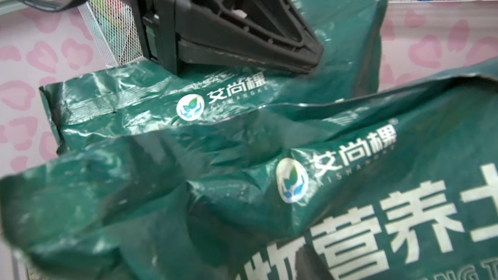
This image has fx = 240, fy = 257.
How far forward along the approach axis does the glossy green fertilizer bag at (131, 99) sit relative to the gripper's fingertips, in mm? 73 millimeters
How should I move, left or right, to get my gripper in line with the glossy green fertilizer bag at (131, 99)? left
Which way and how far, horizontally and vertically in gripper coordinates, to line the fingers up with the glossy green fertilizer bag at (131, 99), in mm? 67 millimeters left / 34 millimeters up
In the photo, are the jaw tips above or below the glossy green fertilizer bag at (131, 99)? below
